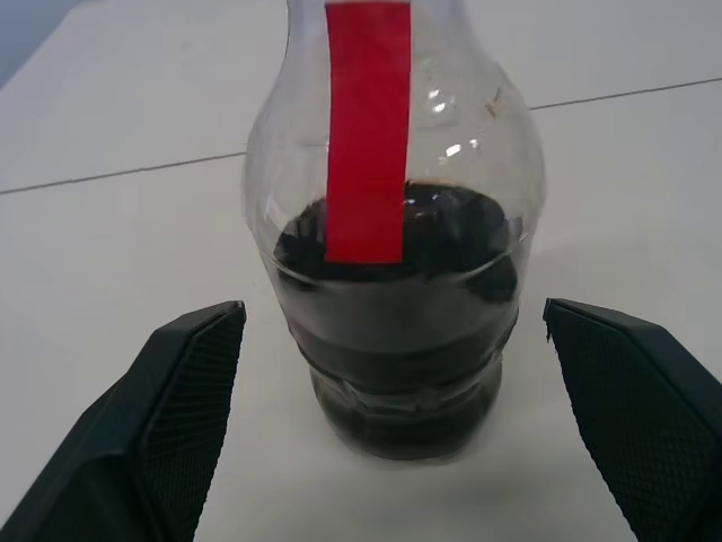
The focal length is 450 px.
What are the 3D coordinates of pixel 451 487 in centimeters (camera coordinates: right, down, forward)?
(2.7, 6.3, 13.0)

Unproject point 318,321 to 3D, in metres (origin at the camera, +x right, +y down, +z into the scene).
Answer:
(-0.009, 0.011, 0.097)

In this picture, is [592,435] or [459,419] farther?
[459,419]

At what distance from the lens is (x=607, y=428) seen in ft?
0.25

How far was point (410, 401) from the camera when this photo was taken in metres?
0.11

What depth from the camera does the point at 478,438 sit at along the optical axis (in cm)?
13.7

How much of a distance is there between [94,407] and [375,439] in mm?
89

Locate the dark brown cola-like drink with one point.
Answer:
(395,340)

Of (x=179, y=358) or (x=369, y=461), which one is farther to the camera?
(x=369, y=461)

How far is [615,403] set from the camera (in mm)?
75

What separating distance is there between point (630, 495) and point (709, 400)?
0.85 inches

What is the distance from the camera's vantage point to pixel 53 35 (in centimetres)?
46.9

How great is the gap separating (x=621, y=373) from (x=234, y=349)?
0.07m

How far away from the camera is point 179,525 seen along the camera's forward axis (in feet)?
0.21

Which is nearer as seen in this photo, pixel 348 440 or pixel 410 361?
pixel 410 361

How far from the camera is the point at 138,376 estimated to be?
0.217 ft

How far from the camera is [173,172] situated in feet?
0.90
